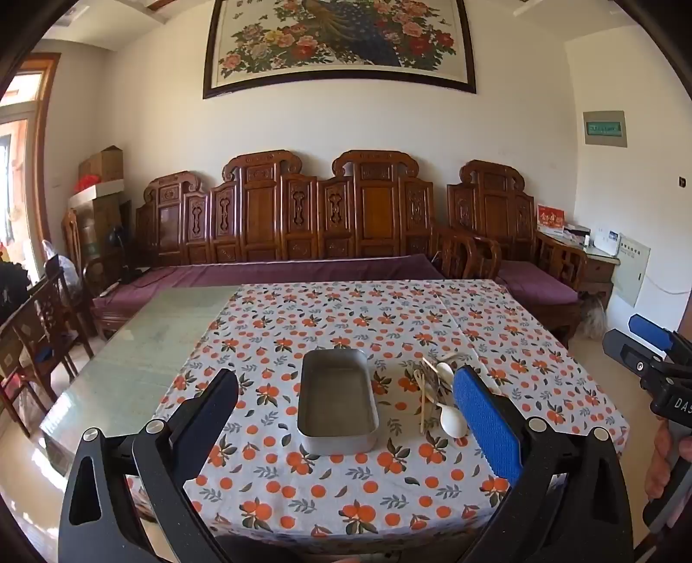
Estimate the distance that separates the orange-patterned tablecloth at column 346, row 489 and the empty grey metal tray at column 337, row 400. Answer in a sentence.
Answer: The actual distance between the orange-patterned tablecloth at column 346, row 489 and the empty grey metal tray at column 337, row 400 is close to 181 millimeters.
Estimate the distance that separates the spot at column 526, row 390 and the spot at column 201, row 360. Answer in a sentence.
Answer: The actual distance between the spot at column 526, row 390 and the spot at column 201, row 360 is close to 745 millimeters.
Estimate the distance that separates the spot at column 239, row 231 and the spot at column 394, row 454. Answer in a sentence.
Answer: The actual distance between the spot at column 239, row 231 and the spot at column 394, row 454 is close to 1539 millimeters.
Estimate the distance that separates the spot at column 529, row 163 and the spot at column 432, row 281. Answer in a sentence.
Answer: The actual distance between the spot at column 529, row 163 and the spot at column 432, row 281 is close to 1432 millimeters.
How much farther from the viewer is the spot at column 432, row 281 than the orange-patterned tablecloth at column 346, row 489? Answer in a sentence.
Answer: Subtracting the depth of the orange-patterned tablecloth at column 346, row 489 from that of the spot at column 432, row 281 gives 658 millimeters.
Could you estimate how far the empty grey metal tray at column 337, row 400 is from the camera? Answer in a sentence.
Answer: The distance between the lens and the empty grey metal tray at column 337, row 400 is 468 millimeters.
